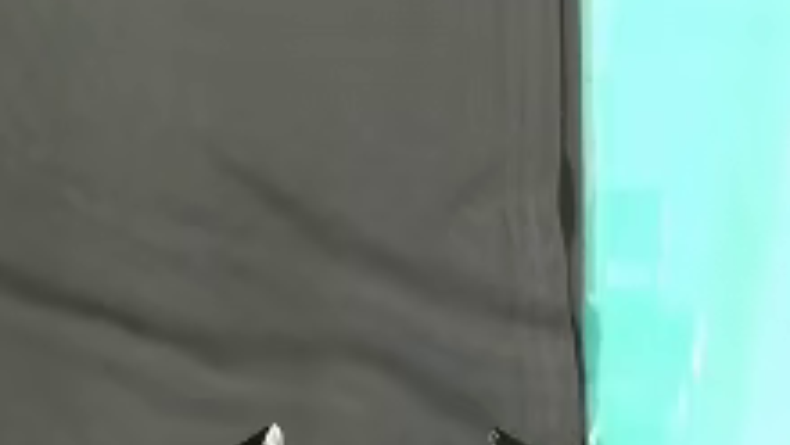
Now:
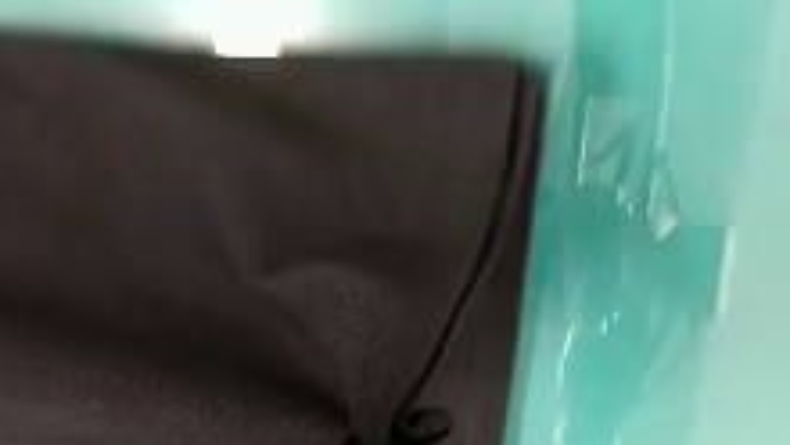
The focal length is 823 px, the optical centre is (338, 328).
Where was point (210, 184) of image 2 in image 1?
out of view
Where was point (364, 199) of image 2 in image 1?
out of view
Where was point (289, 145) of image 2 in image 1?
out of view
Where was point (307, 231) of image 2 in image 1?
out of view
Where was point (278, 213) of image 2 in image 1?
out of view
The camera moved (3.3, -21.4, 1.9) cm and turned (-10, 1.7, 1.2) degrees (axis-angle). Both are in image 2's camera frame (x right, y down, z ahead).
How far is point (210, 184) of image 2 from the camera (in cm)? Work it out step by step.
Same point in image 1: out of view, so can't triangulate
Estimated depth ≈ 21.9 cm
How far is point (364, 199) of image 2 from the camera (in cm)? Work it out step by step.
Same point in image 1: out of view, so can't triangulate
Estimated depth ≈ 21.2 cm
